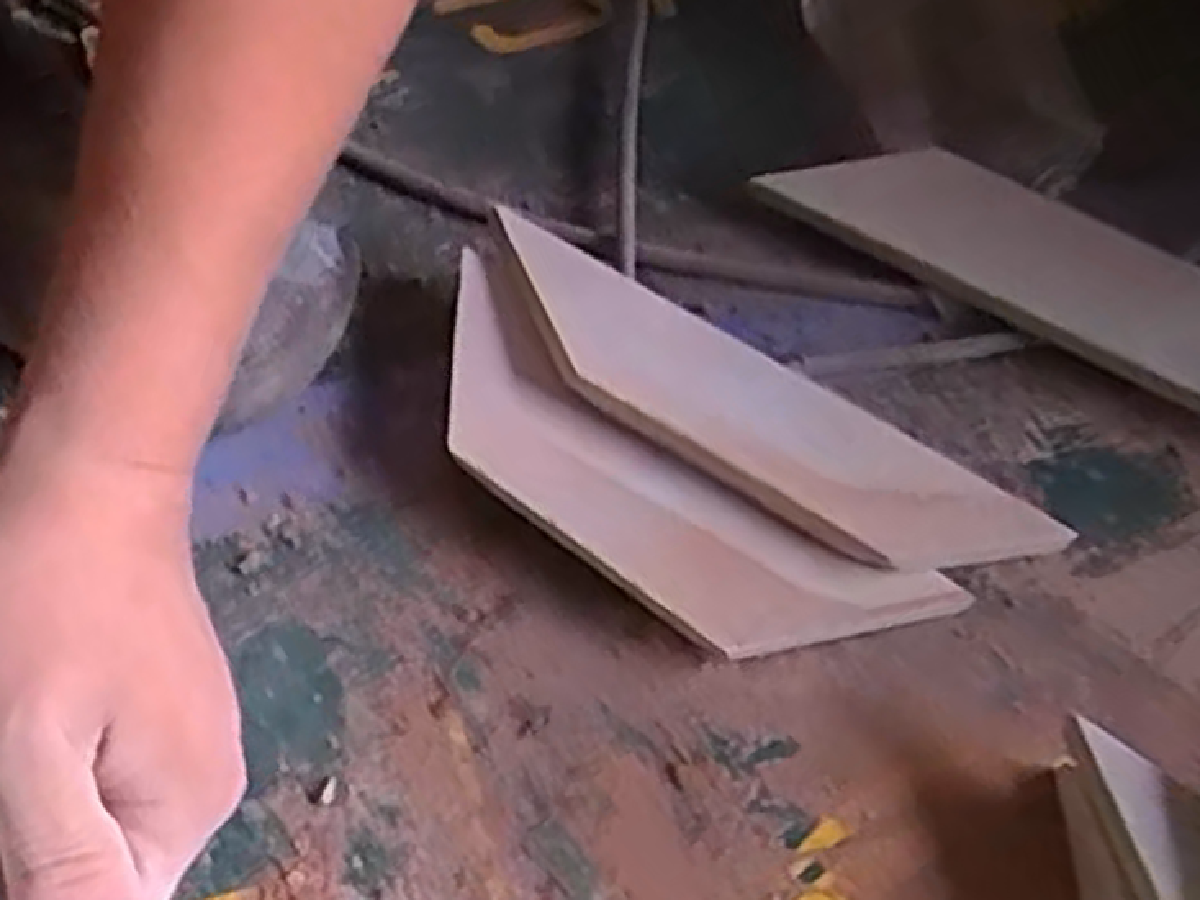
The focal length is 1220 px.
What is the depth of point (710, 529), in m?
0.350
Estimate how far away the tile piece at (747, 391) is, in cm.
36.1
